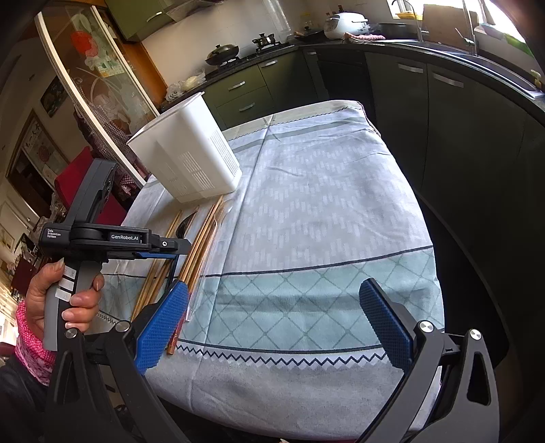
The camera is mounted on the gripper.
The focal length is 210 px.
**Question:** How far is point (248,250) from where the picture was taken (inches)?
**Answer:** From where the picture was taken, point (248,250) is about 9.6 in away.

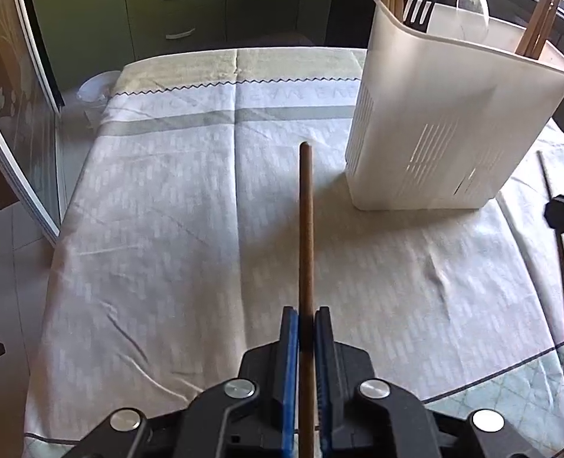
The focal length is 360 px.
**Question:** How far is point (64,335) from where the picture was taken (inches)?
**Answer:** From where the picture was taken, point (64,335) is about 8.4 in away.

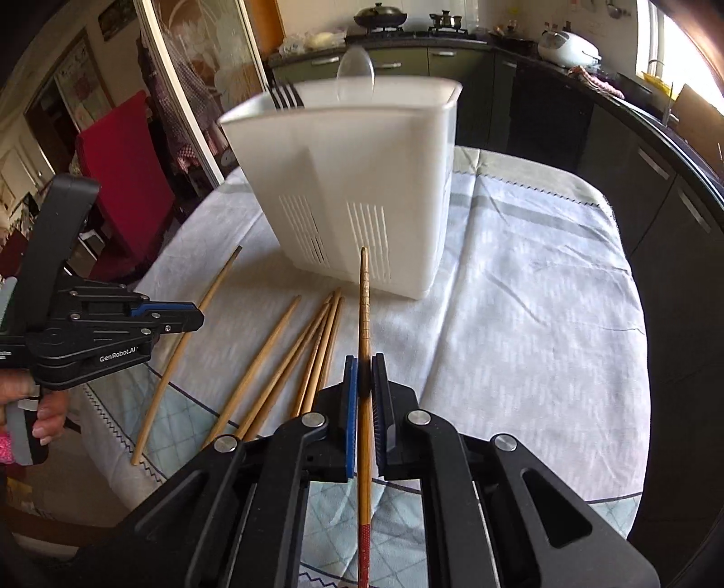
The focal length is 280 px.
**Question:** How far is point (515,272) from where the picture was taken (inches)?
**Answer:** From where the picture was taken, point (515,272) is about 8.8 in away.

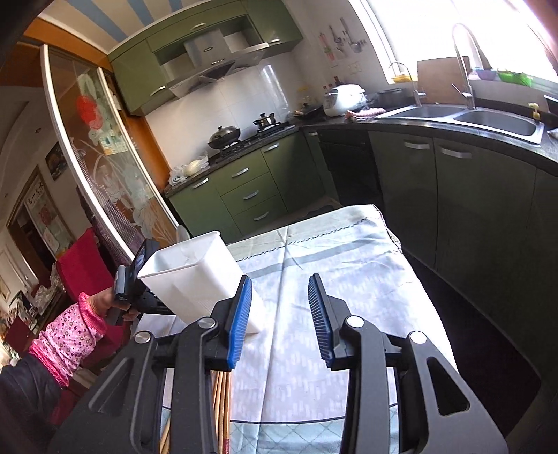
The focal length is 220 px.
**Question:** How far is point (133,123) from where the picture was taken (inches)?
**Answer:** From where the picture was taken, point (133,123) is about 57.7 in away.

